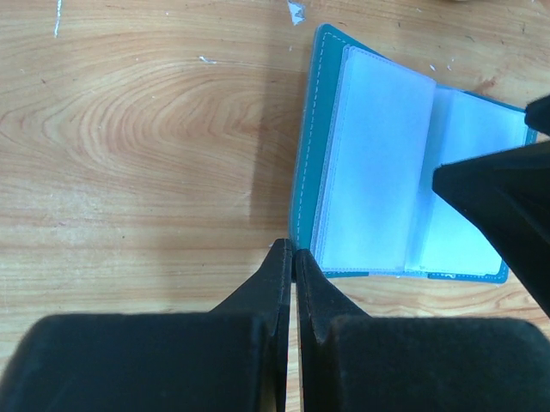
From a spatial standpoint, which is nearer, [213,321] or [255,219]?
[213,321]

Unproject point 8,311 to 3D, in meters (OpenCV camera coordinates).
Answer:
(-0.103, 0.041, 0.148)

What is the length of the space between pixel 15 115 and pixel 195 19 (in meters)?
0.078

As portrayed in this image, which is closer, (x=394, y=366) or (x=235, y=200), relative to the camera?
(x=394, y=366)

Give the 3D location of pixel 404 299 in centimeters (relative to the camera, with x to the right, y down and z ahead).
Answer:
(7.2, 5.2, 20.1)

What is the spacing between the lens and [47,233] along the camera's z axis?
149mm

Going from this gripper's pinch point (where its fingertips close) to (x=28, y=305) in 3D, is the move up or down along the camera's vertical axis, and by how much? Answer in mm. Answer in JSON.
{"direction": "down", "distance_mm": 19}

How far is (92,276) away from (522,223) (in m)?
0.163

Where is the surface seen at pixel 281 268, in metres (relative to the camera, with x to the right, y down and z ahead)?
(0.002, 0.019, 0.115)

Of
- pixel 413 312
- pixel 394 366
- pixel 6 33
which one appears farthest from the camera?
pixel 413 312

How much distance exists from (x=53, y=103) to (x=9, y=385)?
13.9 cm

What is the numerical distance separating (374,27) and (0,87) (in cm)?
16.0

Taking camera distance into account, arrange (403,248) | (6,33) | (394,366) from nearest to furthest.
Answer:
(394,366) → (6,33) → (403,248)

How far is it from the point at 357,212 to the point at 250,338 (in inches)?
5.36

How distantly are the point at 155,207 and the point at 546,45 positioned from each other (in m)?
0.243

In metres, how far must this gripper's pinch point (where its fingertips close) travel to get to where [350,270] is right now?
0.032

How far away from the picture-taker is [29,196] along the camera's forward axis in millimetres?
146

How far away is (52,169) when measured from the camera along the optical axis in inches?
5.79

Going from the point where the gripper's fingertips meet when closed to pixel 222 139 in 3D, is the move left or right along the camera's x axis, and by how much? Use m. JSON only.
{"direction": "left", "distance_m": 0.032}

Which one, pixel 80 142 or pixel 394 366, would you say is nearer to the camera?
pixel 394 366

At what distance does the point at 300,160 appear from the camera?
0.156m

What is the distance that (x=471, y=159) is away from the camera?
12.9 centimetres

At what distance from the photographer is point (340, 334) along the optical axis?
0.114 ft

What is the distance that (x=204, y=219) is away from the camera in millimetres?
166

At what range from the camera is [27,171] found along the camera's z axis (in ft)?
0.475

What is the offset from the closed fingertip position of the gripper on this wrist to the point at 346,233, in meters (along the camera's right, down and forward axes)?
(0.023, -0.008, 0.015)

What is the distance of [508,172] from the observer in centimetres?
11.3
